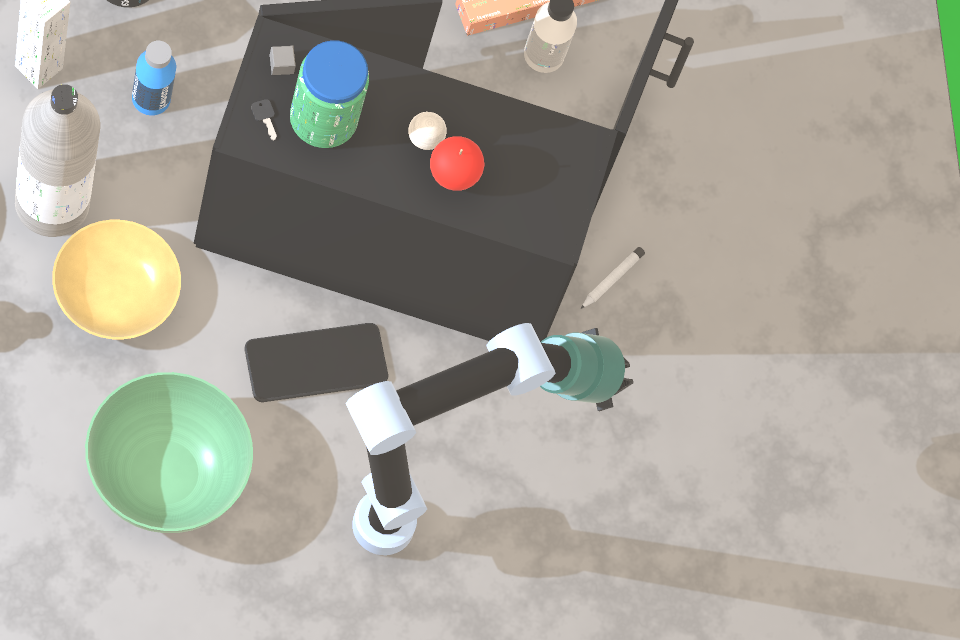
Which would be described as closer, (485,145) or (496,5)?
(485,145)

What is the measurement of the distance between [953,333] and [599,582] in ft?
1.787

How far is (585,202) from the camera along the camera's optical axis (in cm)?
499.2

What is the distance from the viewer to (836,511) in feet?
17.106

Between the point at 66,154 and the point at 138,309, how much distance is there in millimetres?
271

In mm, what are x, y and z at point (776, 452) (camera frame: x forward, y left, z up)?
(5230, -350, -156)

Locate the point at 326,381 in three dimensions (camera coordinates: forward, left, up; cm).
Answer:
(517.7, 17.9, -7.2)

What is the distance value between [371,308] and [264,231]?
0.182 metres

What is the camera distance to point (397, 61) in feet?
16.478

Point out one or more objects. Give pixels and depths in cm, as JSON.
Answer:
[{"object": "box", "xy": [41, 39], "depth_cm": 513.8}, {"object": "bottle", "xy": [56, 161], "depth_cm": 499.2}]

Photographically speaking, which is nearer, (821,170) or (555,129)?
(555,129)

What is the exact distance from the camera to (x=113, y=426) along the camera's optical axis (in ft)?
16.724

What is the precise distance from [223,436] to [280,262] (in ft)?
0.741

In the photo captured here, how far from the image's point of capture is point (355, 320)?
5.218m

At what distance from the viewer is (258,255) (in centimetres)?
519.3

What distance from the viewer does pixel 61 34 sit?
5174 millimetres

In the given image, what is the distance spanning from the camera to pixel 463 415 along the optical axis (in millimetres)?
5194
